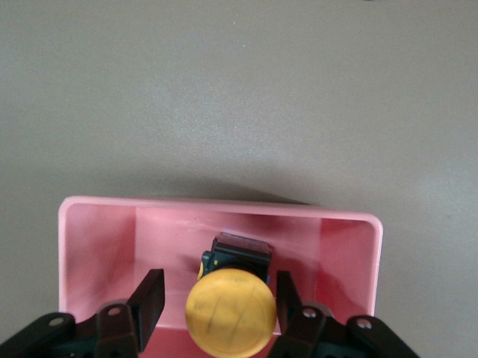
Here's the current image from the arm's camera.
The arm's lateral step to align the jaws with the small yellow-capped push button near column 229, row 312 is six millimetres to the right.
From the viewpoint of this photo, the small yellow-capped push button near column 229, row 312 is one hundred sixteen millimetres away.
